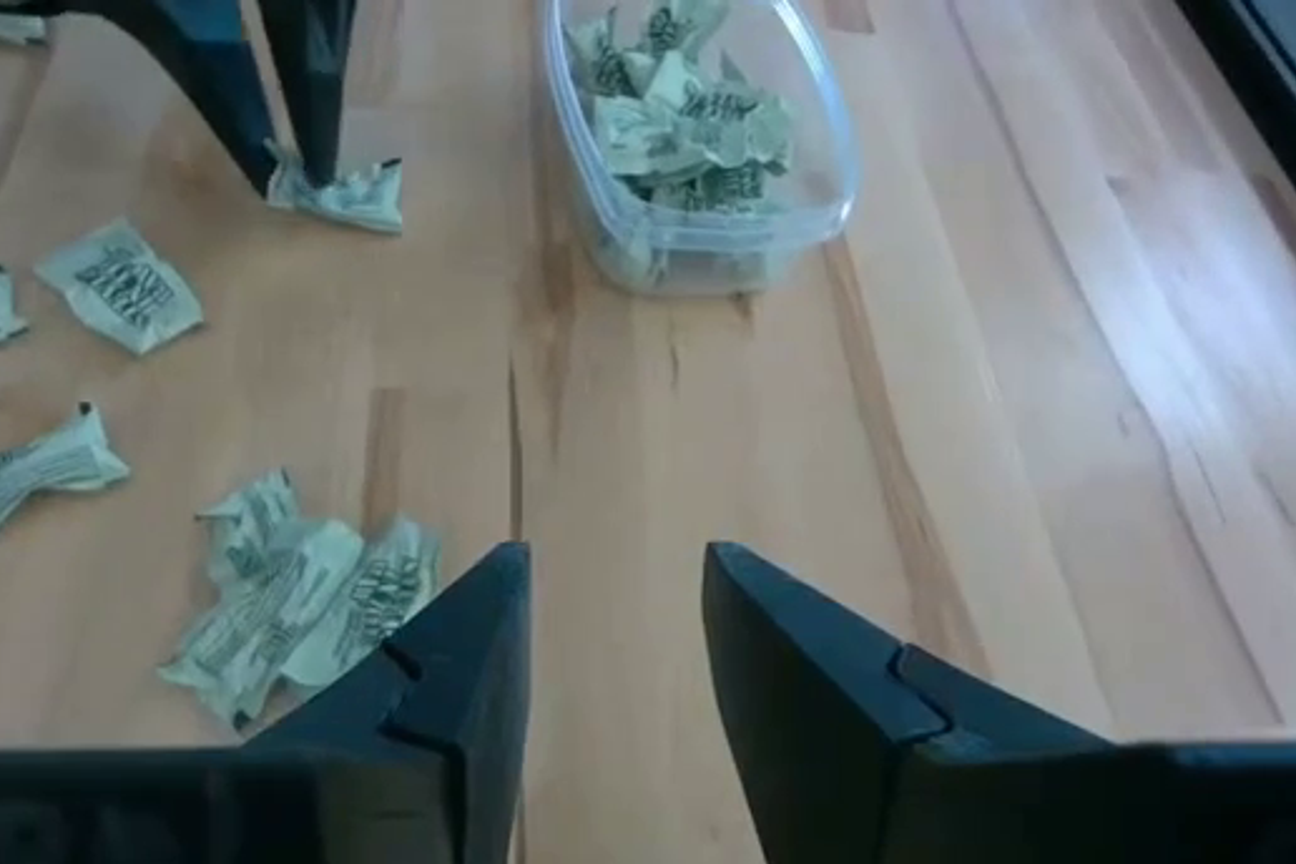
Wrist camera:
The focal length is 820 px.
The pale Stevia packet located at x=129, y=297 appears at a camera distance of 256 mm.
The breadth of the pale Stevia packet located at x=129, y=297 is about 31 mm.
